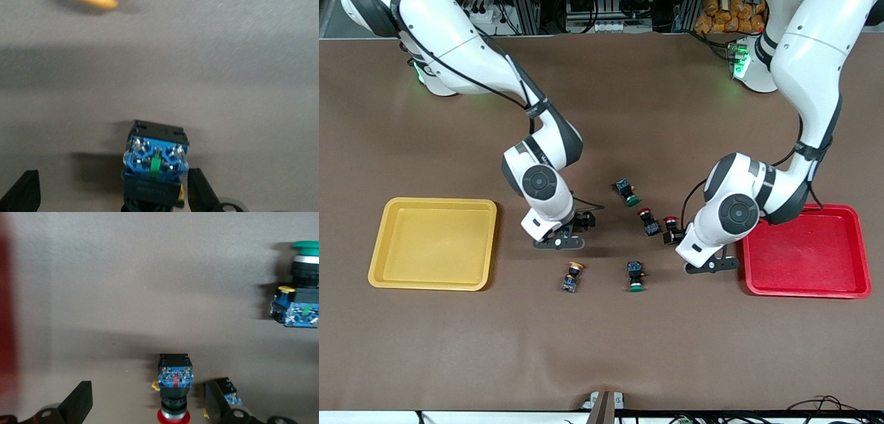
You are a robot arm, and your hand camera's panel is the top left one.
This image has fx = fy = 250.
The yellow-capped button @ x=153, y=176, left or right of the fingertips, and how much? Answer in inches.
Right: 0.9 in
